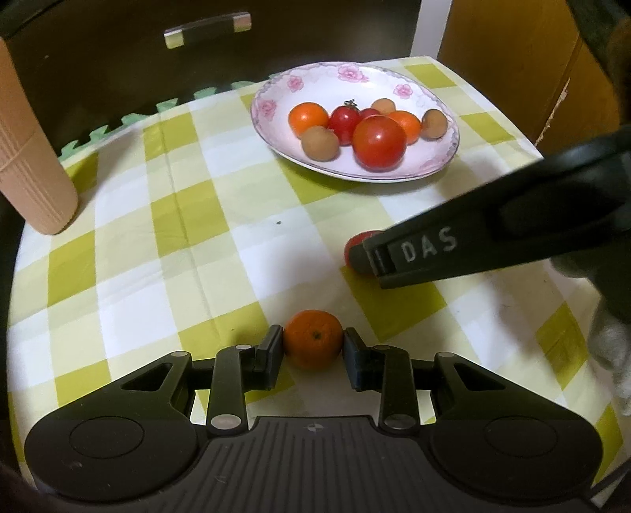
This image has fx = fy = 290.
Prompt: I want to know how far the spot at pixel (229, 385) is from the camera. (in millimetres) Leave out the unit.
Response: 78

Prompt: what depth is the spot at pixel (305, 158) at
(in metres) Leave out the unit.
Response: 0.219

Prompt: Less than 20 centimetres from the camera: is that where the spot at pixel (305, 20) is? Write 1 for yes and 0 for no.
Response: 0

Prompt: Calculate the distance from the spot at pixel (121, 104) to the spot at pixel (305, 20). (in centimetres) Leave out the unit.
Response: 23.1

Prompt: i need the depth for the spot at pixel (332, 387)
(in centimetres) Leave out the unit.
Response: 15.6

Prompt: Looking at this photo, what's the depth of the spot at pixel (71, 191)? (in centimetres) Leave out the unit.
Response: 18.8

